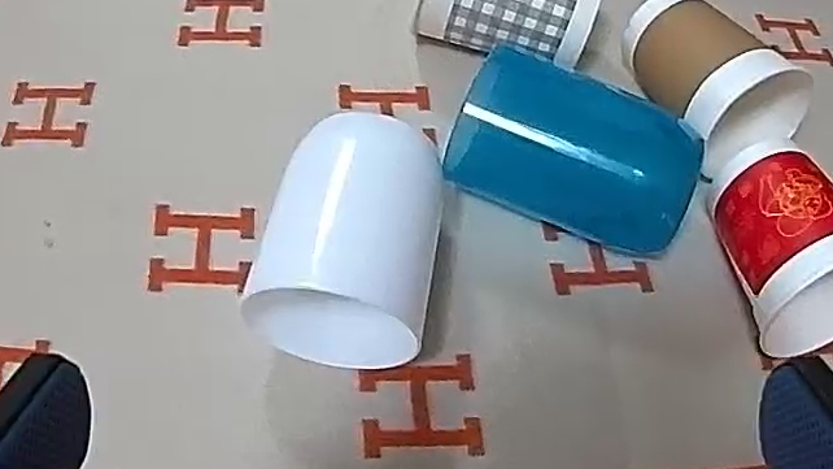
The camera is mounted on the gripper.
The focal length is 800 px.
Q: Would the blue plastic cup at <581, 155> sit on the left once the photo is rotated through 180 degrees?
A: yes
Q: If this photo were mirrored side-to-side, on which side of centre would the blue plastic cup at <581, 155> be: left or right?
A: left
